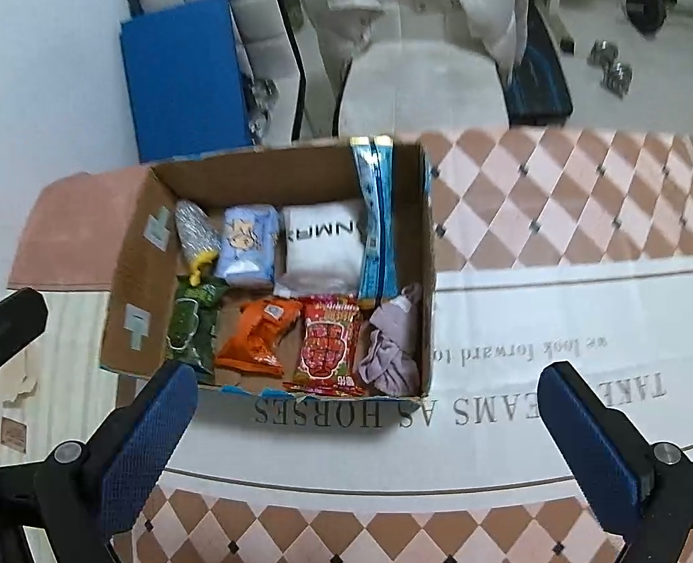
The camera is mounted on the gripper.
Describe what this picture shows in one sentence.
An open cardboard box holding colourful packets and a crumpled cloth sits on a table with a diamond-patterned covering, with gripper fingers at the edges and chairs behind.
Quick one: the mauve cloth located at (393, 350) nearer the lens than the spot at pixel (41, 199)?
yes
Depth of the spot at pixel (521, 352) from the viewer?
41.5 cm
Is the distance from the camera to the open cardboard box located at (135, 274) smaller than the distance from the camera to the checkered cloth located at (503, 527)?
no
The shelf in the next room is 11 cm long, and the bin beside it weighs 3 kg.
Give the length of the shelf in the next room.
11 cm
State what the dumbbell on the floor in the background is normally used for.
Strength exercise
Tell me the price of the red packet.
Can't tell from the photo
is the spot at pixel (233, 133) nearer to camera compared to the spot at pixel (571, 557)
no
